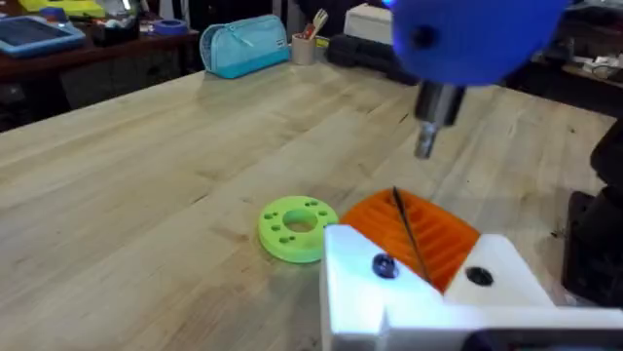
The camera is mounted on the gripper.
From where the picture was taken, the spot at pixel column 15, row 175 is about 0.439m away.
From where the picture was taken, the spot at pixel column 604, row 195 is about 0.378m away.
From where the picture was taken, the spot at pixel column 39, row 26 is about 1.144m away.
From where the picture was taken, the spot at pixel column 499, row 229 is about 0.435m away.
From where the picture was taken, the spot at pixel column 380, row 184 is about 0.487m away.
